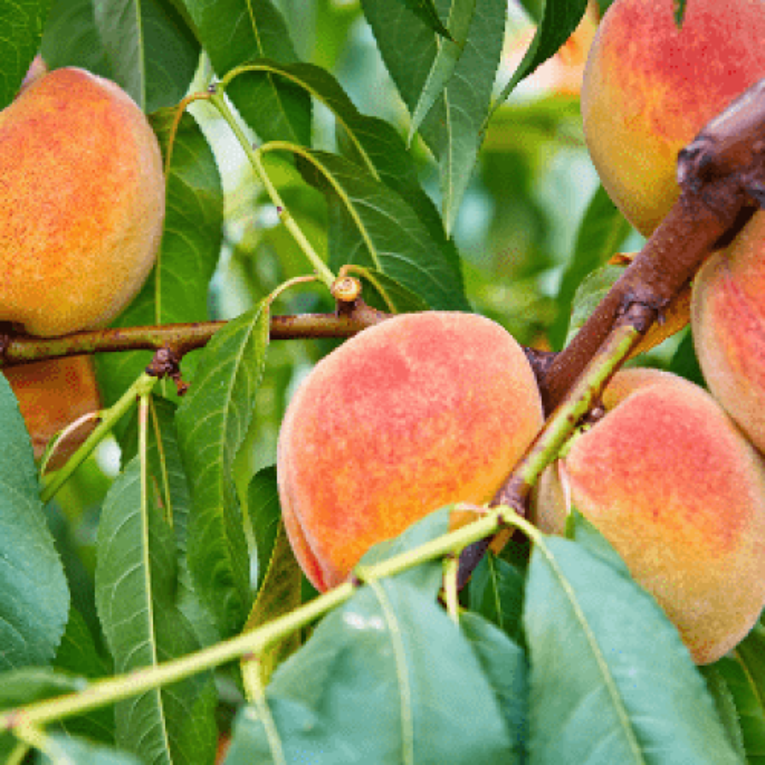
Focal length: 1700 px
how long is the thing, the ripe peach at (400, 432)
I need it in inches.
2.9
how far away is the ripe peach at (400, 432) from the elongated green leaf at (216, 456)
I need it in inches.
3.3
